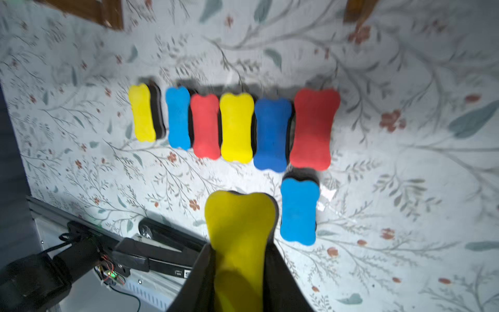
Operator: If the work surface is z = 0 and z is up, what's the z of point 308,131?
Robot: 22 mm
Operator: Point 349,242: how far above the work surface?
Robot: 0 mm
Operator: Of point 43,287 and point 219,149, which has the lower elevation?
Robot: Point 219,149
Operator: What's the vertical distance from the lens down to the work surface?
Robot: 197 mm
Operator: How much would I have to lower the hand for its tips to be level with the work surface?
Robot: 122 mm
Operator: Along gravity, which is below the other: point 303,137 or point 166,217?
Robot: Point 166,217
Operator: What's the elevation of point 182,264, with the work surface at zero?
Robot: 38 mm
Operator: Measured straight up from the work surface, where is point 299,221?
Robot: 20 mm
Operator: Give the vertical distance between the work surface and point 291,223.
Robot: 20 mm
